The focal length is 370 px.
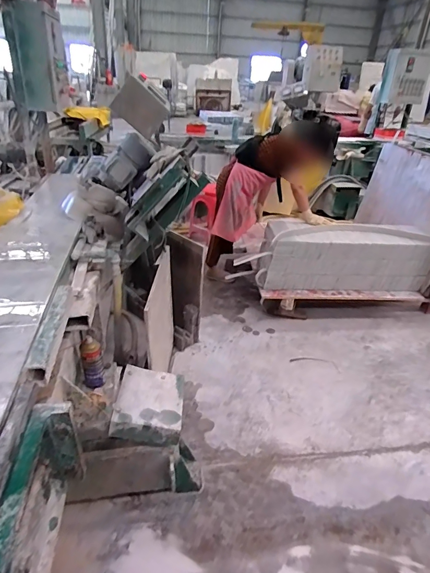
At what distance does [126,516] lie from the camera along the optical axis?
4.112ft

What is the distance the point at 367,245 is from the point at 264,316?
2.399ft

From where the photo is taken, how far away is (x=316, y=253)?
2.087 meters

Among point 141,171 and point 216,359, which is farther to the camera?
point 216,359

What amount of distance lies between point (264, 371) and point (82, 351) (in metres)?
1.008

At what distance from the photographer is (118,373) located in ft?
4.305

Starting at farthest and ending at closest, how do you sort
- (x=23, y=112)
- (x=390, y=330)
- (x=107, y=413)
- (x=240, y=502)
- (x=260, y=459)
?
1. (x=390, y=330)
2. (x=23, y=112)
3. (x=260, y=459)
4. (x=240, y=502)
5. (x=107, y=413)

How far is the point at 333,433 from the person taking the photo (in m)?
1.548

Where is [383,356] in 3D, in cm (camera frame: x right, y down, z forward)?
(90.6, 37.5, 199.4)

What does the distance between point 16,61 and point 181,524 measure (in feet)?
7.455

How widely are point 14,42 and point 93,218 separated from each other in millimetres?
1113

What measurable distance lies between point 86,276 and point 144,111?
1.952ft

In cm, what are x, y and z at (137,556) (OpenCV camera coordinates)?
(-24.2, 84.3, 115.8)

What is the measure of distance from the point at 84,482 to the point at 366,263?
1.780 m

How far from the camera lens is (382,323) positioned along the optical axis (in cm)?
233.0

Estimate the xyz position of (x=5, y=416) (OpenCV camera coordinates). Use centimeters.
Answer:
(-38.9, 24.1, 68.8)

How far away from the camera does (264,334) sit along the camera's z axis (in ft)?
7.037

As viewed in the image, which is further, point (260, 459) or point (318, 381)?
point (318, 381)

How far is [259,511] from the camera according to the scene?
1279 mm

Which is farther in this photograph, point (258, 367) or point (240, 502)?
point (258, 367)

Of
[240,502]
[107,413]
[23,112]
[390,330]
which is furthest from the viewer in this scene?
[390,330]

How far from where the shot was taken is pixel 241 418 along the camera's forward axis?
1.633 meters

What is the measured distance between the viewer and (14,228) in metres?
1.485
